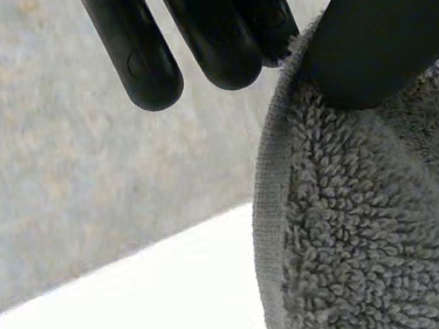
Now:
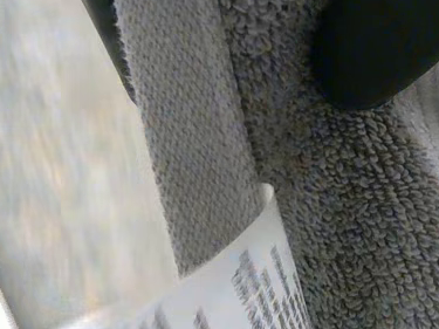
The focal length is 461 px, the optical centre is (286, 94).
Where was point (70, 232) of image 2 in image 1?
out of view
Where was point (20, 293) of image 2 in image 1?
out of view
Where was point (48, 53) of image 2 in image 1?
out of view
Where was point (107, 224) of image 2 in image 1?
out of view
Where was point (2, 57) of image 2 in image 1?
out of view
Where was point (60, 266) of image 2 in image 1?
out of view
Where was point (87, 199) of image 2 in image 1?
out of view
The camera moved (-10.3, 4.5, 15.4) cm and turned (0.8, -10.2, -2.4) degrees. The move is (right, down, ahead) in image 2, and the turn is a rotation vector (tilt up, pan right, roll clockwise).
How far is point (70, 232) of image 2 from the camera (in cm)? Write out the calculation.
Same point in image 1: out of view, so can't triangulate
Estimated depth ≈ 56.4 cm
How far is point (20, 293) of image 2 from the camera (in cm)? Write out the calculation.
Same point in image 1: out of view, so can't triangulate
Estimated depth ≈ 56.2 cm
